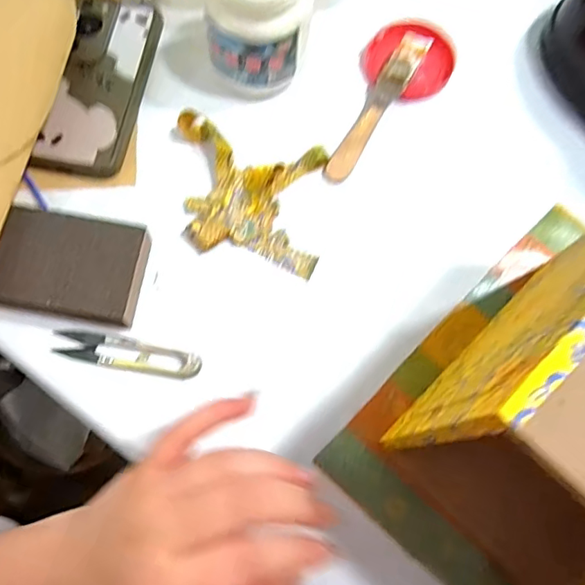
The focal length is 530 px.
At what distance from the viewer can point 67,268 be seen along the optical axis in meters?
0.351

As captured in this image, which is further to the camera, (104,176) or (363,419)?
(104,176)

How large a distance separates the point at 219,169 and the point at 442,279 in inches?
7.20

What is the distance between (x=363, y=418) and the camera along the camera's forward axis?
0.355 m

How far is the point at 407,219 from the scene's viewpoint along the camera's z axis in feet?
1.353

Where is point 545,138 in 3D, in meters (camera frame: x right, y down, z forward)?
(0.202, -0.123, 0.441)

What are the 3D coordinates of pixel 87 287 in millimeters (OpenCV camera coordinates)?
(-137, -3, 348)

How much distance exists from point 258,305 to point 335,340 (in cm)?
6.0

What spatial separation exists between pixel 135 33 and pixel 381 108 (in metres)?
0.210

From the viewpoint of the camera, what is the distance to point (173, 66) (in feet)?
1.427

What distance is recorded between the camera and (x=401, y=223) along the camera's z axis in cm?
41.1

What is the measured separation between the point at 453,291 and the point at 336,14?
0.254m

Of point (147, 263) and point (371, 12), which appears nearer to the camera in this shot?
point (147, 263)

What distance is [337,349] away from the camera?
374mm

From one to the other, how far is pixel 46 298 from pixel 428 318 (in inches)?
10.29

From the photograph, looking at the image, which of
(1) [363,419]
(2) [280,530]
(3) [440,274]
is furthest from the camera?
(3) [440,274]

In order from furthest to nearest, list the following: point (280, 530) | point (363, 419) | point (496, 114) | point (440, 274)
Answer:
point (496, 114) → point (440, 274) → point (363, 419) → point (280, 530)

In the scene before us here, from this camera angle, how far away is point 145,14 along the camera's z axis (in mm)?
439

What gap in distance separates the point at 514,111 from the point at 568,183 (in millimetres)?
77

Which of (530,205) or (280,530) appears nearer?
(280,530)

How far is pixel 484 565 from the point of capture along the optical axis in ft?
1.075

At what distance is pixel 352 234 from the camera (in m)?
0.403

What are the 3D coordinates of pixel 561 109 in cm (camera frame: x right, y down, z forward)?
(21.6, -14.7, 44.5)
